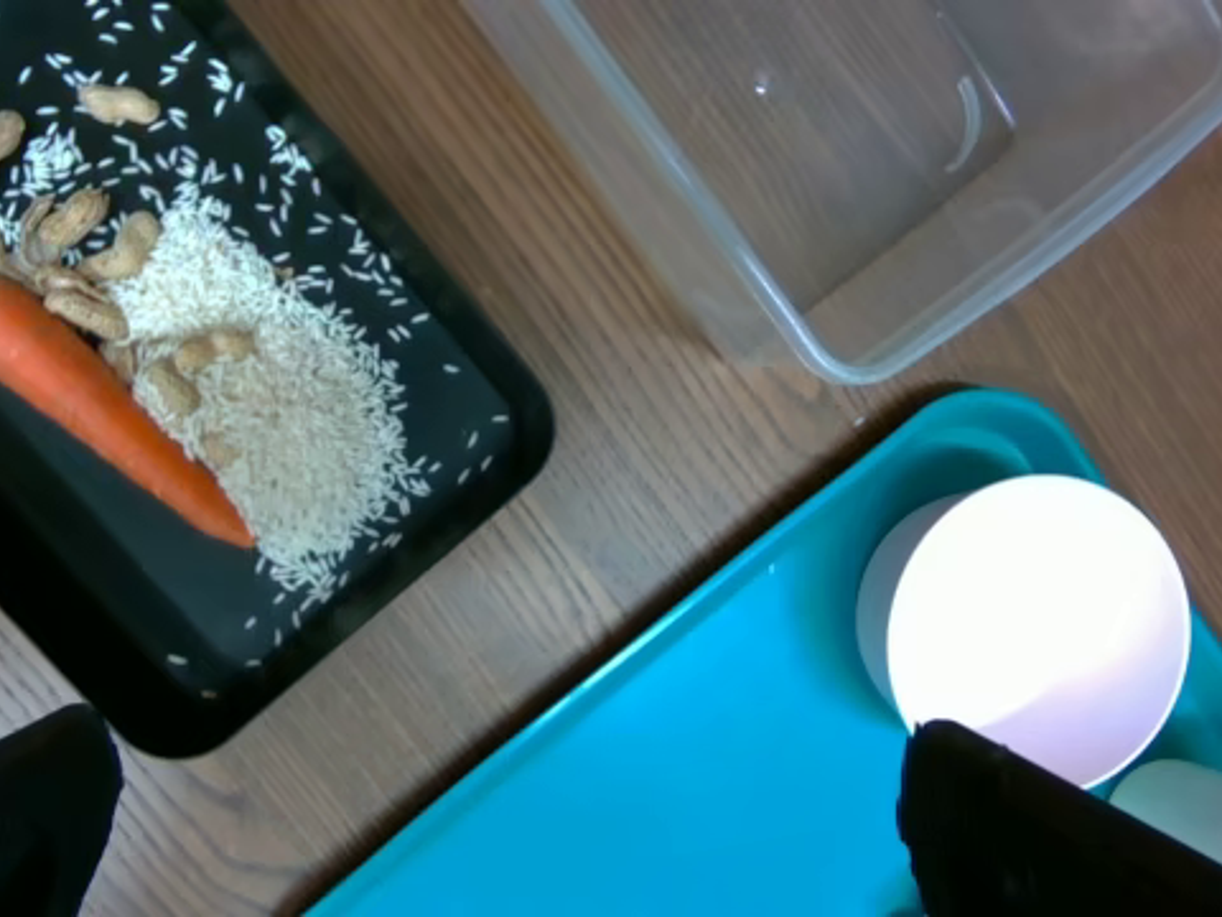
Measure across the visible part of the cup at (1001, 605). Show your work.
Physical size ~ 11.7 cm
Edges: (871, 562), (1185, 666)
Apparent size = sqrt((1185 - 871)**2 + (666 - 562)**2) = 331 px
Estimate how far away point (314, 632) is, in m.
0.32
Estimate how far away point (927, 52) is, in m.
0.33
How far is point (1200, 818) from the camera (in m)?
0.32
